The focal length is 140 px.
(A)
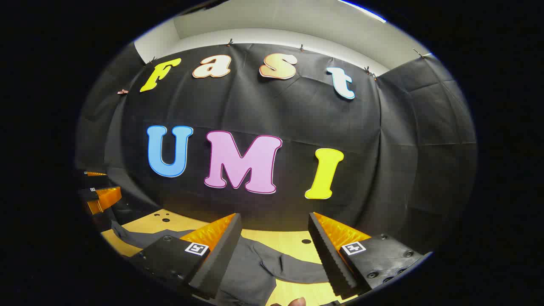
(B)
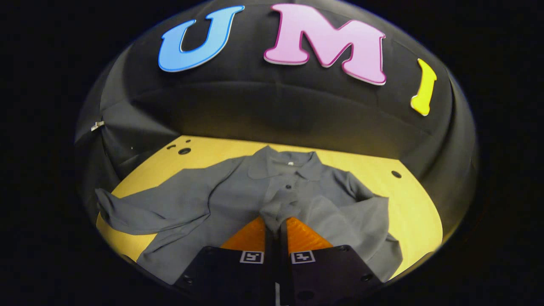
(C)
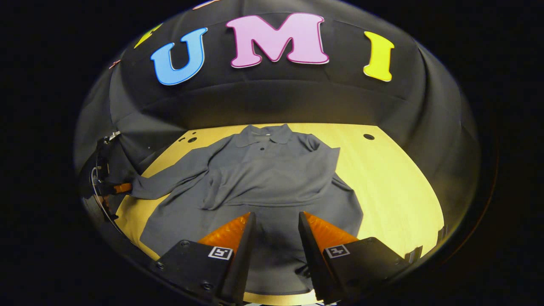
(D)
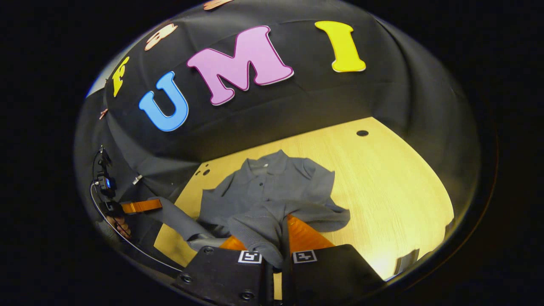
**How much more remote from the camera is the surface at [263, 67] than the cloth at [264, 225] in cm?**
27.9 cm

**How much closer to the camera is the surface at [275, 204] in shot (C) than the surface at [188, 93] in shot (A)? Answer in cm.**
30.2 cm

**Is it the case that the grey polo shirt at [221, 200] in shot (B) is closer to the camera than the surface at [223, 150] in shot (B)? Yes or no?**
yes

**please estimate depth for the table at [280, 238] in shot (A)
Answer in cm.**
65.2 cm

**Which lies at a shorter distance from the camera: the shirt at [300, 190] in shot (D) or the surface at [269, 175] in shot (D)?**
the shirt at [300, 190] in shot (D)

